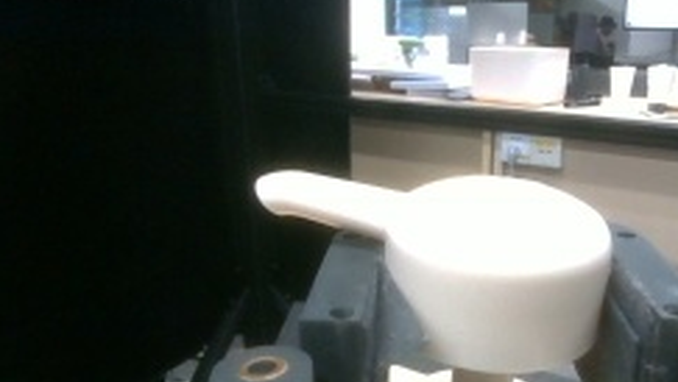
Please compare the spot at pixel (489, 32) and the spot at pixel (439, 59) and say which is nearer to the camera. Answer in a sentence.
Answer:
Between the spot at pixel (489, 32) and the spot at pixel (439, 59), the one that comes first in depth is the spot at pixel (439, 59).
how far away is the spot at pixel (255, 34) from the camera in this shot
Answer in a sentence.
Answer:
The z-distance from the camera to the spot at pixel (255, 34) is 1.40 meters.
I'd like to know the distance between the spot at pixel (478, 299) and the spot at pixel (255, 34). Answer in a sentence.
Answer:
Measured point to point, the spot at pixel (478, 299) and the spot at pixel (255, 34) are 1.39 meters apart.
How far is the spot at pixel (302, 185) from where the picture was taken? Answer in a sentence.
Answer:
The camera's distance to the spot at pixel (302, 185) comes out to 0.11 meters.
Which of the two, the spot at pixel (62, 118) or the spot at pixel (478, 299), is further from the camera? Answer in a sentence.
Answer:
Depth comparison of the spot at pixel (62, 118) and the spot at pixel (478, 299): the farther is the spot at pixel (62, 118).
